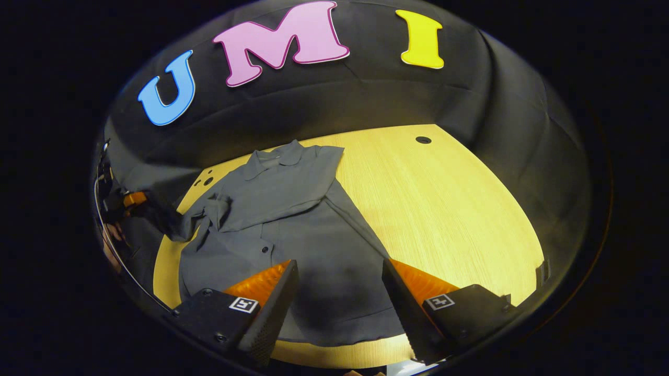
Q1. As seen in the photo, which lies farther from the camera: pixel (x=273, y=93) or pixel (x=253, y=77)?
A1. Pixel (x=273, y=93)

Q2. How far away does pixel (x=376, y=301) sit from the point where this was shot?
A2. Around 7.6 in

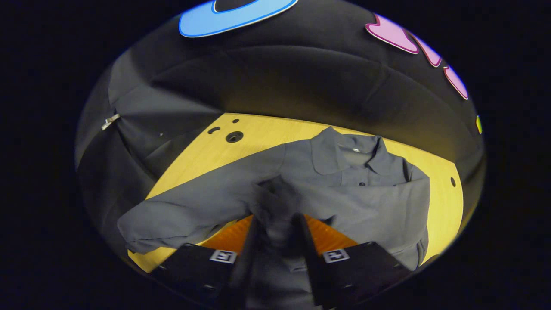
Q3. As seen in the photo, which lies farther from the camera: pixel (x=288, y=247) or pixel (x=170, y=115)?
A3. Pixel (x=170, y=115)

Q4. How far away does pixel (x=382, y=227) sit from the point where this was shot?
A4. Around 6.6 in

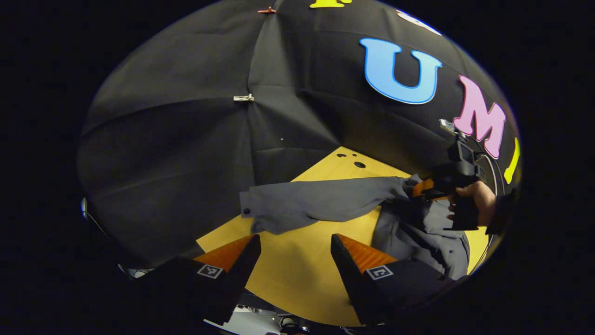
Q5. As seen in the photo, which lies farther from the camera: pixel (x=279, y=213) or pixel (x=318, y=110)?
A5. Pixel (x=318, y=110)

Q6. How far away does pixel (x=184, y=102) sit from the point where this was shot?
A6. Around 14.2 in

